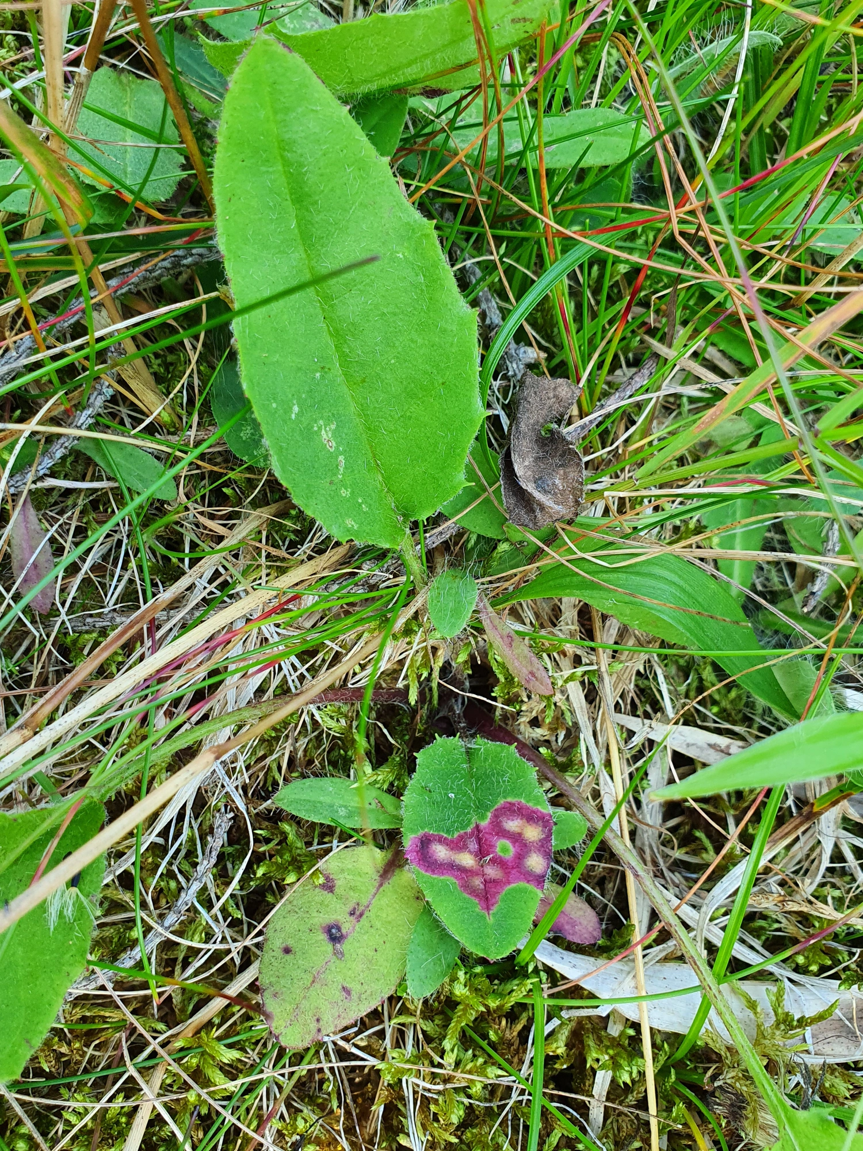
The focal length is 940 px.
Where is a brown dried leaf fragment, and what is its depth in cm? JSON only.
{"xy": [542, 456], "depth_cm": 14.9}
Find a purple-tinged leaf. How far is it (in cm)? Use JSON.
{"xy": [477, 840], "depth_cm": 14.9}
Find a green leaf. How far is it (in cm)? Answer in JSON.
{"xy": [353, 330], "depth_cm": 12.5}
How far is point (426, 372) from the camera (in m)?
0.128
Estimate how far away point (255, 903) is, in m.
0.160
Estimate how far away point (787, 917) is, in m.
0.165
